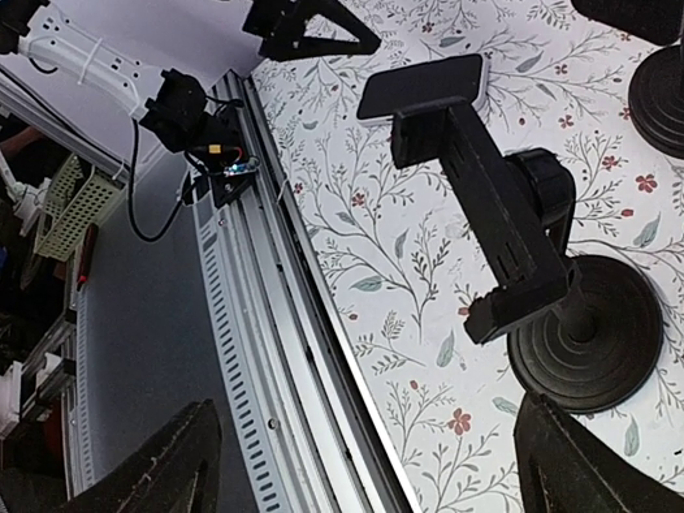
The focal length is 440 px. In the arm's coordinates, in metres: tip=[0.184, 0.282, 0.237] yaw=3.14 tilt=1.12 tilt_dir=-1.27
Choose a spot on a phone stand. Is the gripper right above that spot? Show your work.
Phone stand: at (580, 318)
Going straight down, the gripper lands at: (545, 433)
Gap right in the image ≈ 0.041 m
Gap up in the image ≈ 0.063 m
Image right, in the arm's axes = (cos(yaw), sin(yaw)) = (cos(3.14), sin(3.14)) = (-1.000, 0.002)
Image up, in the arm's axes = (-sin(yaw), cos(yaw)) = (-0.002, -1.000)
Move = gap right * image right + gap up * image up = 0.041 * (-1.000, 0.002) + 0.063 * (-0.002, -1.000) = (-0.041, -0.063) m
Goal = tip + move = (0.184, 0.282) + (-0.041, -0.063) = (0.143, 0.219) m
Length of the move = sqrt((-0.041)^2 + (-0.063)^2) = 0.075 m
Lined up (within 0.02 m)? 0.075 >= 0.02, so no
